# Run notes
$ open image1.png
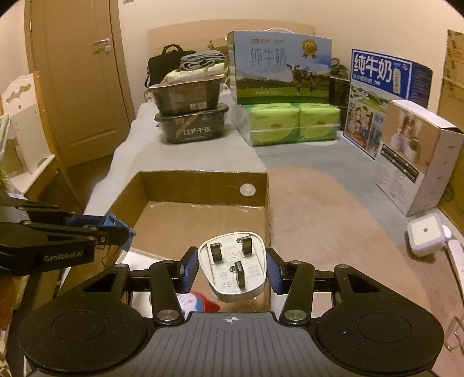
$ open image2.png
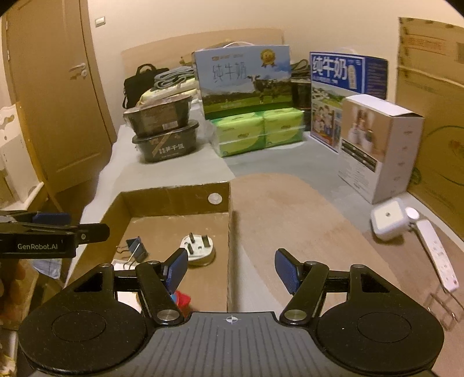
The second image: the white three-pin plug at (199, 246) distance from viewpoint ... 12.2 inches
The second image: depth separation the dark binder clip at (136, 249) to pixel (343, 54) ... 2.8 inches
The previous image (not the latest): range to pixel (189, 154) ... 20.5 inches
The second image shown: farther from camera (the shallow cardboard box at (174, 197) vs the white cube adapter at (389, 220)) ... The shallow cardboard box
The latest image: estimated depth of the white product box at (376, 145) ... 12.2 inches
